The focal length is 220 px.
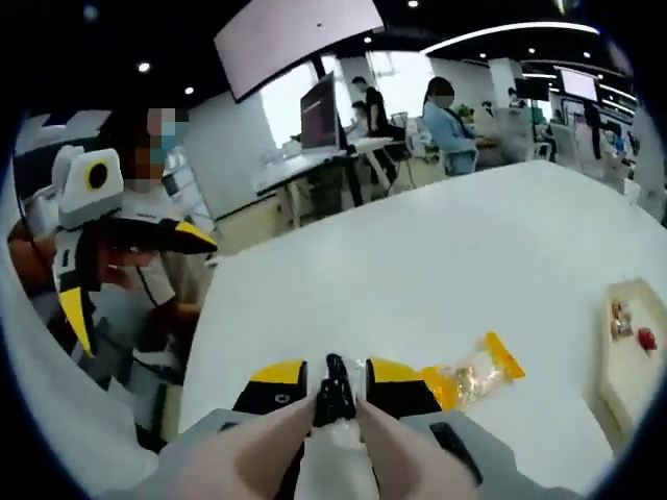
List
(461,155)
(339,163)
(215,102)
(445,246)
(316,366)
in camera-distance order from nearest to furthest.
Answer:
(316,366), (445,246), (339,163), (461,155), (215,102)

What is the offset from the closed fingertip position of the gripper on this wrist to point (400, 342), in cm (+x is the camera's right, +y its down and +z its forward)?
(4.7, 2.2, 5.9)

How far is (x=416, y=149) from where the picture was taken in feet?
12.38

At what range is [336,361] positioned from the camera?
13.9cm

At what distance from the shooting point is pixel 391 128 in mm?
1978

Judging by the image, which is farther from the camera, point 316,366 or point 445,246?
point 445,246

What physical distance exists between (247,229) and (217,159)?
1933 millimetres

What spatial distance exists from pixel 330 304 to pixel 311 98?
0.69m

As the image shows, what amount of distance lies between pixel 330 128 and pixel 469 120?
331.6 centimetres

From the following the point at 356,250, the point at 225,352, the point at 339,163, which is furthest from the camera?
the point at 339,163

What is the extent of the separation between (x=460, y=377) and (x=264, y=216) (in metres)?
3.40

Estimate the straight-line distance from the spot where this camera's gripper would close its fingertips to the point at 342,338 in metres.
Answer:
0.09

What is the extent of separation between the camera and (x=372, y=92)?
7.742 ft

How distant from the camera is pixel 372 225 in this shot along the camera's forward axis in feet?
1.28

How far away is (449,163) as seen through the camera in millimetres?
1464

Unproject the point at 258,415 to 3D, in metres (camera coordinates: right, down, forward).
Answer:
(-0.025, 0.050, 0.054)

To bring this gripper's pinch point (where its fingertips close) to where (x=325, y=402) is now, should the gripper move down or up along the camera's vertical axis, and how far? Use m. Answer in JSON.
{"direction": "down", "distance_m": 0.026}

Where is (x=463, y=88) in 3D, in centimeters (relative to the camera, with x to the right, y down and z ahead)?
(290.3, -393.1, 331.4)

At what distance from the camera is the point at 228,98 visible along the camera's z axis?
299.2cm

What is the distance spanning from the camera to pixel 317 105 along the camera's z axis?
57.1cm

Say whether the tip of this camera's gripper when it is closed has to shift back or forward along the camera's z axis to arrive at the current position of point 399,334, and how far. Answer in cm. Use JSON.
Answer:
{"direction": "forward", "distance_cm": 6.6}

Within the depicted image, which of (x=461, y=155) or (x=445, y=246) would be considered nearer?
(x=445, y=246)

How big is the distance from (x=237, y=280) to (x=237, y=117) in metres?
4.30

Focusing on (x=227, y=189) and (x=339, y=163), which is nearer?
(x=339, y=163)

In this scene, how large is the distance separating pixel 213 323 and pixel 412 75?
5465 millimetres

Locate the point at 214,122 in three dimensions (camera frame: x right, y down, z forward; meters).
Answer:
(-2.365, -2.609, 3.158)

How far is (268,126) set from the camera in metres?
3.45
